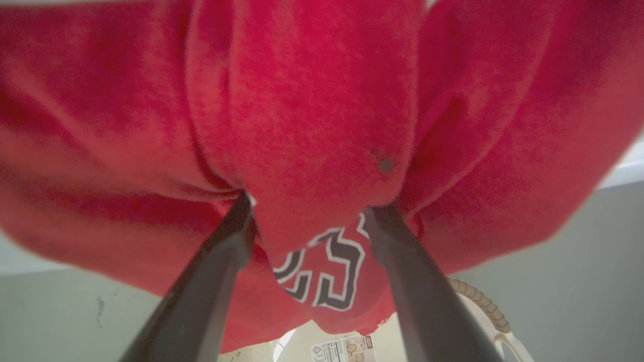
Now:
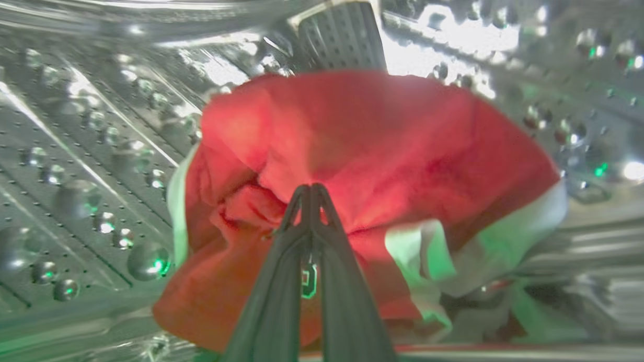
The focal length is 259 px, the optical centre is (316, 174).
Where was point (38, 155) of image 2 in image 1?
out of view
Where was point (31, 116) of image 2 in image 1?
out of view
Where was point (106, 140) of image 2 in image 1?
out of view
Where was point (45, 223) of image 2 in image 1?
out of view
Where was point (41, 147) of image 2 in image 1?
out of view
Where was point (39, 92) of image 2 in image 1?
out of view
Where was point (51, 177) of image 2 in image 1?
out of view
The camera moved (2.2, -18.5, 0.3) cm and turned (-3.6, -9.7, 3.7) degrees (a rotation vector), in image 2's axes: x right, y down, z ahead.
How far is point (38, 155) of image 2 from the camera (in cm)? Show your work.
Match in image 1: out of view, so can't triangulate
Depth by eye ≈ 16.3 cm
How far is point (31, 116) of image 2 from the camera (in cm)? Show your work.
Match in image 1: out of view, so can't triangulate
Depth by eye ≈ 16.6 cm
